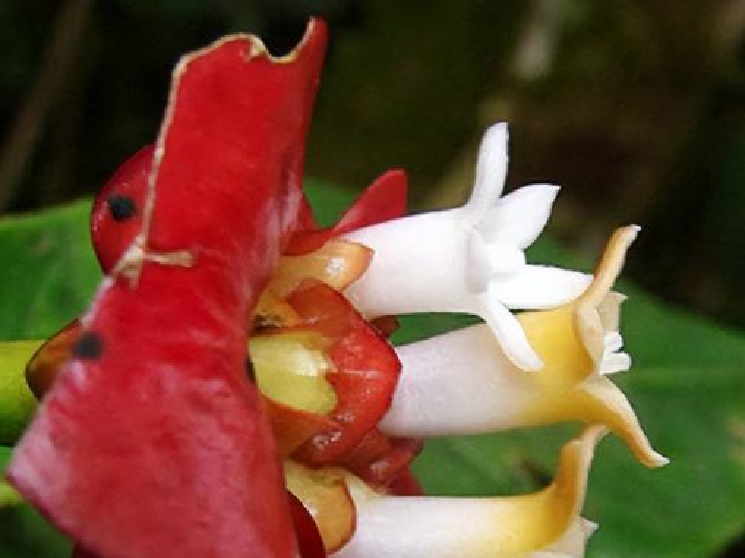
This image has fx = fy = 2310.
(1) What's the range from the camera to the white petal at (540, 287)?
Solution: 136 mm from the camera.
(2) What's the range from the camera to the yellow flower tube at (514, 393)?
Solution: 137 mm from the camera.
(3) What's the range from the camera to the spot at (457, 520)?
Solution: 137 mm from the camera.
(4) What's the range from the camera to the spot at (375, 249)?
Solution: 138 mm from the camera.
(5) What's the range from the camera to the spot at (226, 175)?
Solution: 122 mm from the camera.
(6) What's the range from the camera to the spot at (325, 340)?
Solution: 132 mm from the camera.
